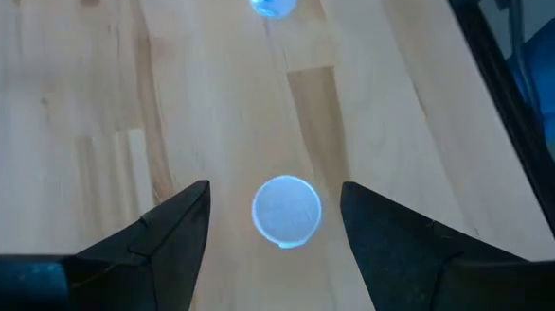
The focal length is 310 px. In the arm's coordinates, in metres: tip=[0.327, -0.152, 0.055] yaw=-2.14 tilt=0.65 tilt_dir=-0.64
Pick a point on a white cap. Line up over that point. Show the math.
White cap: at (286, 205)
Where the gripper would land: (279, 199)
Gap right in the picture ~ 0.002 m
Gap up in the picture ~ -0.002 m
Picture right, in the arm's axes = (cos(yaw), sin(yaw)) = (cos(-2.14), sin(-2.14)) = (-0.539, -0.842)
Picture up, in the arm's axes = (-sin(yaw), cos(yaw)) = (0.842, -0.539)
Move = gap right * picture right + gap up * picture up = 0.002 * (-0.539, -0.842) + (-0.002) * (0.842, -0.539) = (-0.003, -0.001) m
New position = tip + move = (0.327, -0.152) + (-0.003, -0.001) = (0.324, -0.153) m
Distance to move = sqrt((-0.003)**2 + (-0.001)**2) = 0.003 m
Lined up to begin with (within 0.02 m)? 0.003 < 0.02, so yes
